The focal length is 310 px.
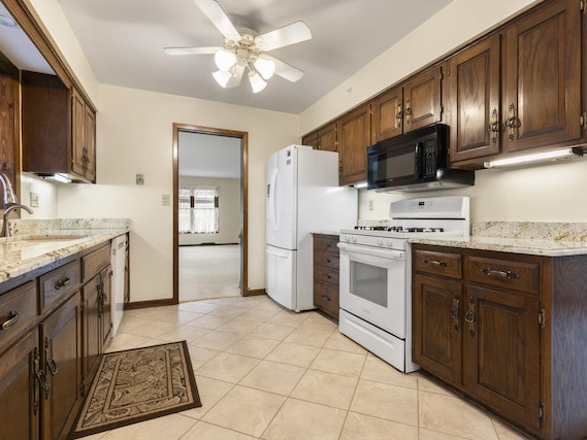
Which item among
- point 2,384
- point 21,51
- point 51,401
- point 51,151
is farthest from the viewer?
point 51,151

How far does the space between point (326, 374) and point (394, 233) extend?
3.32ft

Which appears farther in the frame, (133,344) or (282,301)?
(282,301)

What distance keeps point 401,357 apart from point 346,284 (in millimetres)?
747

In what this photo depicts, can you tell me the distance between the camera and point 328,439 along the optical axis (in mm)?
1426

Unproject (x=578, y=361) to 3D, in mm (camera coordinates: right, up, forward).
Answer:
(1257, -624, 1355)

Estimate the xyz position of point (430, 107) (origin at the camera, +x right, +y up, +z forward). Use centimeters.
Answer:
(99, 81, 223)

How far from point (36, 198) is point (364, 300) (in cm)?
282

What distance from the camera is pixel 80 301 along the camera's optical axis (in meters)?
1.54

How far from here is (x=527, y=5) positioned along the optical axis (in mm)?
1604

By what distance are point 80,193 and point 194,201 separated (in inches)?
285

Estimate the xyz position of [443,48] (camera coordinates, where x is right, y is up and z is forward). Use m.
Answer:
(1.01, 1.15, 2.09)

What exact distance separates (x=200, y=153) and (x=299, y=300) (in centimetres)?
460

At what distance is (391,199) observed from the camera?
3.01 m

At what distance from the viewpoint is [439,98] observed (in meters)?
2.16

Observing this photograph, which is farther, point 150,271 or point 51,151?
point 150,271

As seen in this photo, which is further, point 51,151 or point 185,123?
point 185,123

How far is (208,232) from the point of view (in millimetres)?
10652

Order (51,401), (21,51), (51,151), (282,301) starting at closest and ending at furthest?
(51,401) < (21,51) < (51,151) < (282,301)

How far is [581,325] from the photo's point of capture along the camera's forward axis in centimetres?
136

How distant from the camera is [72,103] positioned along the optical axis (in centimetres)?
253

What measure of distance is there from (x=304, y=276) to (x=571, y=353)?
2241 millimetres

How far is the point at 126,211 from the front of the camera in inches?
136
